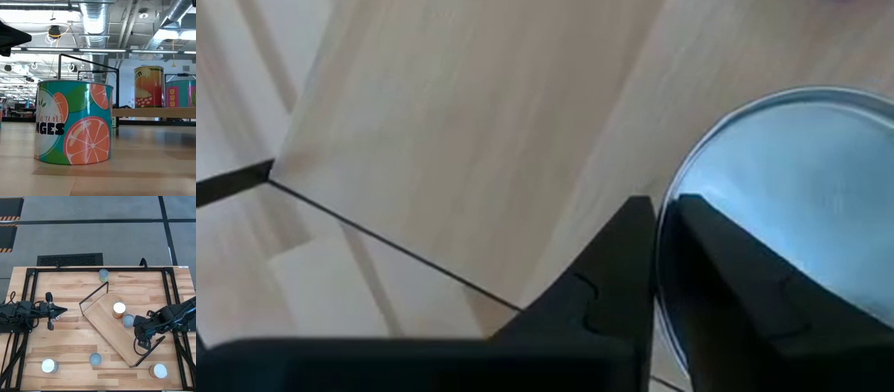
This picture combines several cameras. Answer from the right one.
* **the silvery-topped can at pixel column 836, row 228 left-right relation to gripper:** right
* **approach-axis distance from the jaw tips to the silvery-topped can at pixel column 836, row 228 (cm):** 1.2
